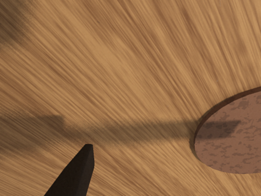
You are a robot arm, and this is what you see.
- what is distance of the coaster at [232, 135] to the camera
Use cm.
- 13.3 cm.
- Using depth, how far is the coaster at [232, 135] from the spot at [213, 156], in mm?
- 27 mm.
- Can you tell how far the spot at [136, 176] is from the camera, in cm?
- 18.1 cm.
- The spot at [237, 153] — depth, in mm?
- 145 mm.
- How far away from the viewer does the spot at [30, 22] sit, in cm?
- 9.5 cm.
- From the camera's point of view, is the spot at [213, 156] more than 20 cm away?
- No.
